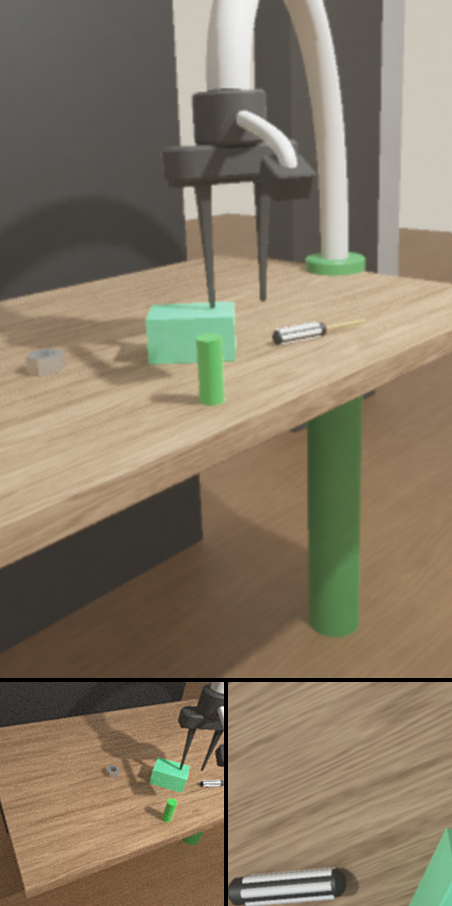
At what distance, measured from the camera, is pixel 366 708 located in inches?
6.58

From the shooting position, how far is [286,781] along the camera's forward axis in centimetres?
18.7

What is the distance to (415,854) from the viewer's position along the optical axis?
188mm

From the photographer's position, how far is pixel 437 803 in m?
0.175
